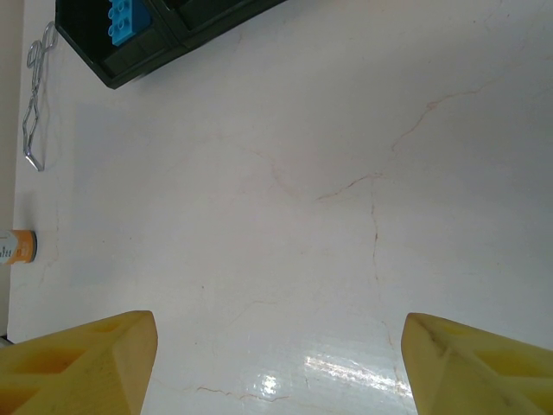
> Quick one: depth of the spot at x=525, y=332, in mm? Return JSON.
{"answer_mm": 149}
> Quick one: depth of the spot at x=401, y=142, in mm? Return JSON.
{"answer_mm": 187}
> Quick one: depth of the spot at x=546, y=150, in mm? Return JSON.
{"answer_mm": 147}
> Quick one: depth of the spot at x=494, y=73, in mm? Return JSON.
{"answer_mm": 161}
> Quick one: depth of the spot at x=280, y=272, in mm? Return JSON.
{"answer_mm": 233}
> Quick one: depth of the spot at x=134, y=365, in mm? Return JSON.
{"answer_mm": 82}
